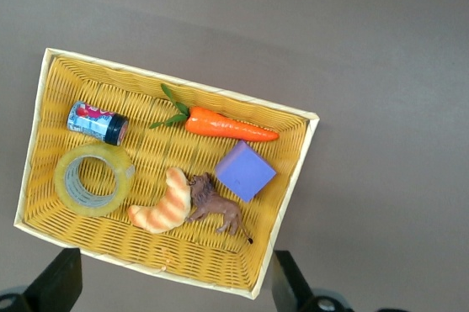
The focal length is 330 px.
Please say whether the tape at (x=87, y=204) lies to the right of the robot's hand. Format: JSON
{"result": false}
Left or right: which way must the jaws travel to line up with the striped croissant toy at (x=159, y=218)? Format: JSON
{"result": "left"}
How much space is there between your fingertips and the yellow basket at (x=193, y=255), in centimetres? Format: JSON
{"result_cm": 37.9}
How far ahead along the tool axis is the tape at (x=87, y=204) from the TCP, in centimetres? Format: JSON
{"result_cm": 32.6}
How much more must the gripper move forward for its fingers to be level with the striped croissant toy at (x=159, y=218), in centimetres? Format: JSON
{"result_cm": 33.1}
